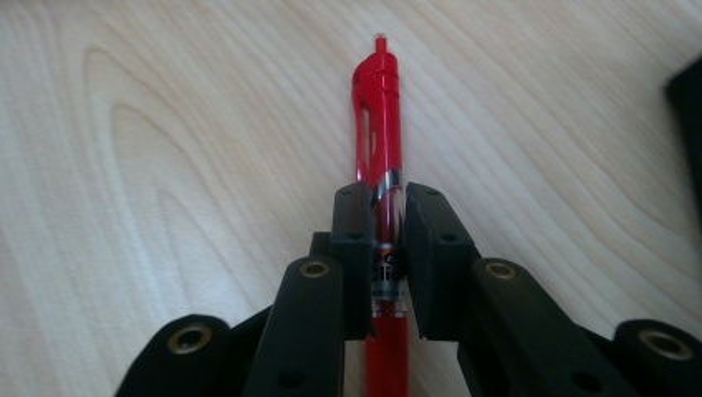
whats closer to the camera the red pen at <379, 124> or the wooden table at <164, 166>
When the red pen at <379, 124> and the wooden table at <164, 166> are compared by distance to the camera, the closer is the red pen.
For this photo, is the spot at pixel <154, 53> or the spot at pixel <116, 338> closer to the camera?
Of the spot at pixel <154, 53> and the spot at pixel <116, 338>, the one in front from the camera's view is the spot at pixel <116, 338>.
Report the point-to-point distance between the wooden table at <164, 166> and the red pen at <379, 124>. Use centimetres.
From the wooden table at <164, 166> to the red pen at <379, 124> it is 7.4 cm.
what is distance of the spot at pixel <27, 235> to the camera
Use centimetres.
The depth of the spot at pixel <27, 235> is 11.1 cm.
